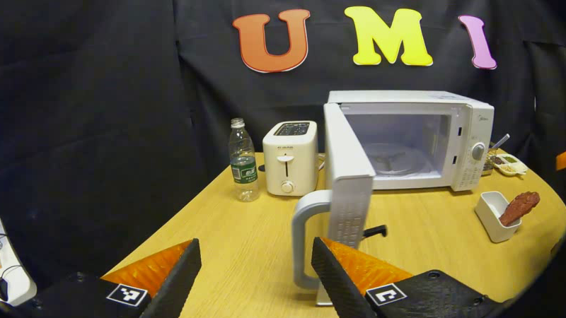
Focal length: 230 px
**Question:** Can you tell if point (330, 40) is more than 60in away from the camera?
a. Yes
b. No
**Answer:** b

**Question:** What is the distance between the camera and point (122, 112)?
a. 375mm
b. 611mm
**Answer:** b

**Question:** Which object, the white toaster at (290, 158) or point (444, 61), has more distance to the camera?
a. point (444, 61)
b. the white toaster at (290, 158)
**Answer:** a

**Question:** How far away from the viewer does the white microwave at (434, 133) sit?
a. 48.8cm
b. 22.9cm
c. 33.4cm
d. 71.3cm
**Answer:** a

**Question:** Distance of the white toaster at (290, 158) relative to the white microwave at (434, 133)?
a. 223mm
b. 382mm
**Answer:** b

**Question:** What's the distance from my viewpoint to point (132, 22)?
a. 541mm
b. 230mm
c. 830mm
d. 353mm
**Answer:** a

